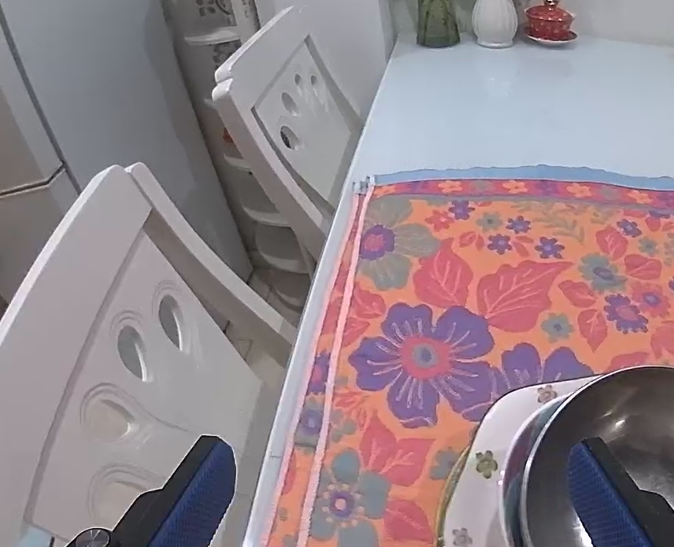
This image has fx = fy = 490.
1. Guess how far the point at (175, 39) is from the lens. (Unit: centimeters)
108.7
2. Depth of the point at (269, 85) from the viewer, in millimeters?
619
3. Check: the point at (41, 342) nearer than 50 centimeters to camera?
Yes
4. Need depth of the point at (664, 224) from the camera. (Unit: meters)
0.434
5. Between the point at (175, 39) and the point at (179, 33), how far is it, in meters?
0.021
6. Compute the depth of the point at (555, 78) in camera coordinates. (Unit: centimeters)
74.4
